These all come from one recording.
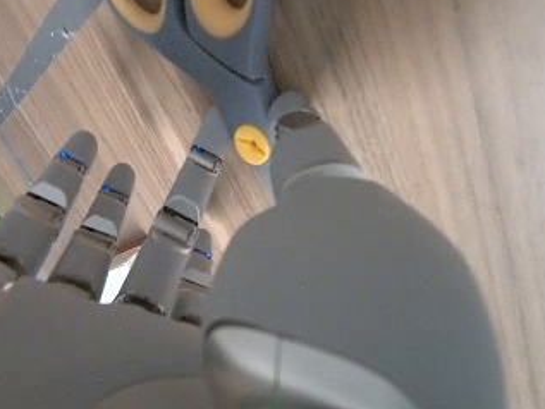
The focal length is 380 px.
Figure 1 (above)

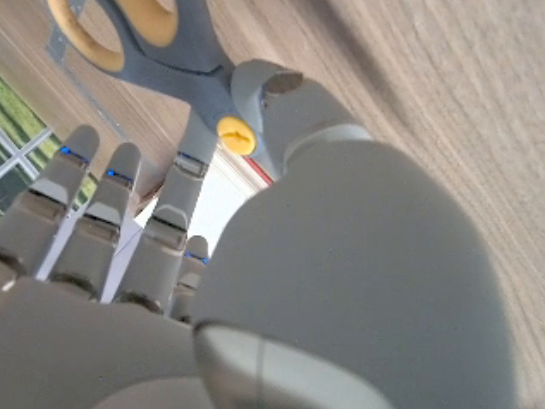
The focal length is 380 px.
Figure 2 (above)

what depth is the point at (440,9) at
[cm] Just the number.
15.4
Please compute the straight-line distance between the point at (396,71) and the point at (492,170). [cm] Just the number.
6.0
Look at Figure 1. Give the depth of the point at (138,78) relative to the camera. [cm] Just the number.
19.9
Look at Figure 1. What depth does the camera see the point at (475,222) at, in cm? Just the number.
15.3
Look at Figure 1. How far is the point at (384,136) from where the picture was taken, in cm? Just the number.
15.2
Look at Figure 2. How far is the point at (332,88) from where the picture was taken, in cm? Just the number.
20.6
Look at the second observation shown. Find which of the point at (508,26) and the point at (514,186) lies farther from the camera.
point at (514,186)
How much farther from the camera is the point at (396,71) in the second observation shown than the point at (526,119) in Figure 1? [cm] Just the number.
5.4
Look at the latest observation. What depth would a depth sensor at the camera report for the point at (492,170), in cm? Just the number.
19.5
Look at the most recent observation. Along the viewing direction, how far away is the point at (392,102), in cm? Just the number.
19.5
